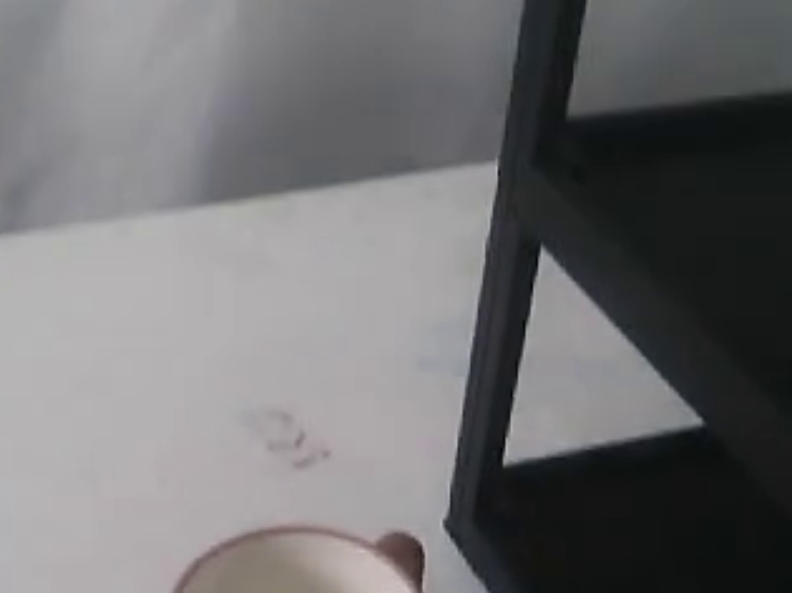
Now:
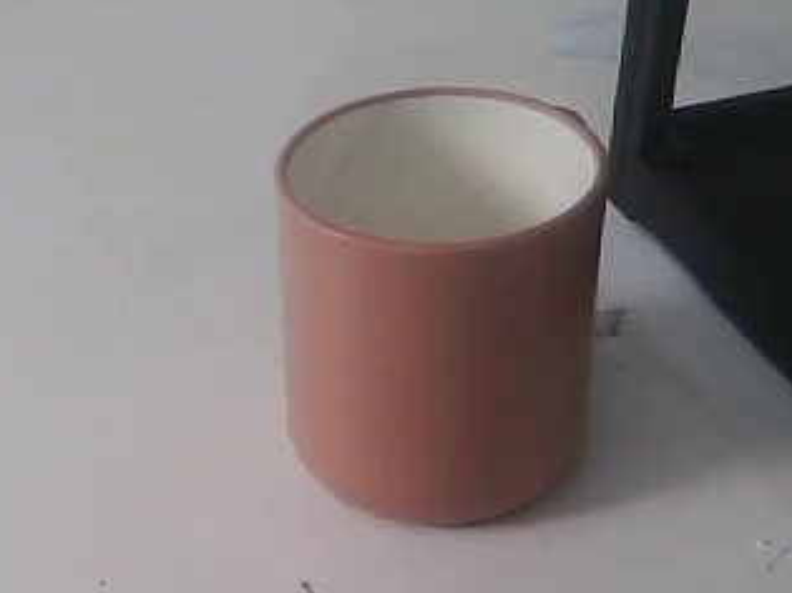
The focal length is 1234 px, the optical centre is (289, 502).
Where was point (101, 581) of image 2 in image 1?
out of view
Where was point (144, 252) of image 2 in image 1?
[47, 573]
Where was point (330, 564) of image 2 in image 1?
out of view
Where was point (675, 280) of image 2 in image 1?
out of view
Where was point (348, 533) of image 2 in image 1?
out of view
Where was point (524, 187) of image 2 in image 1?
out of view
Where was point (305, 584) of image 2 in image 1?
out of view
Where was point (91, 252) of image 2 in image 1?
out of view
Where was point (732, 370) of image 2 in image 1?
out of view
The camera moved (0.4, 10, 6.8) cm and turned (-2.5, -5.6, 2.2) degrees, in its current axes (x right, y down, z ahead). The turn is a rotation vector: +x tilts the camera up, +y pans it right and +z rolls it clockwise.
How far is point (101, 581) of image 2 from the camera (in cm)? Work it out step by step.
In image 1: out of view, so can't triangulate
Estimated depth ≈ 32.1 cm
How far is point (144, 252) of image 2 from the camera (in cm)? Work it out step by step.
In image 1: (47, 573)
Lens distortion: small
Corrected for the turn = (47, 573) rotated by (2.5, 5.6, -2.2) degrees = (172, 525)
Parallax in y = 525 − 252 = 273 px
Pixels from centre = 525 − 502 = 23 px
Depth = (focal length × move down − pixels from centre × move ahead) / parallax = (1234 × 10 − 23 × 6.8) / 273 = (12340 − 156.4) / 273 = 12183.6 / 273 = 44.6 cm
